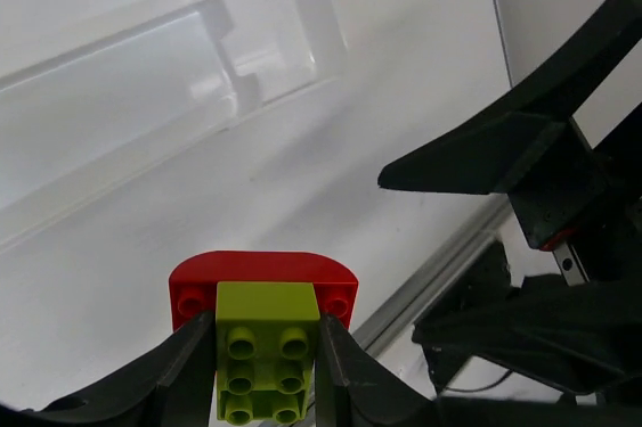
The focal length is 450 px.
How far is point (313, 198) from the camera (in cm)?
41.7
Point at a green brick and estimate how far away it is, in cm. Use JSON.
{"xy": [268, 320], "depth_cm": 13.3}
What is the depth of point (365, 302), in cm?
47.5
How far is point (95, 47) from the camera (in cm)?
29.1
